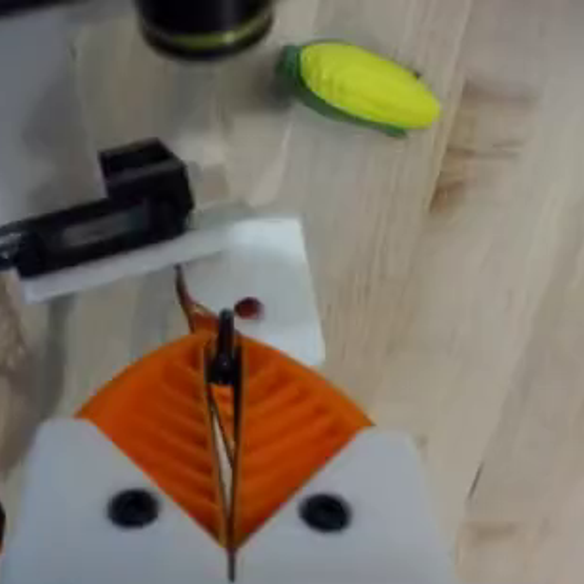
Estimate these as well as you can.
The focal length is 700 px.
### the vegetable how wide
The vegetable: about 0.035 m.

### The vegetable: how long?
Roughly 0.088 m.

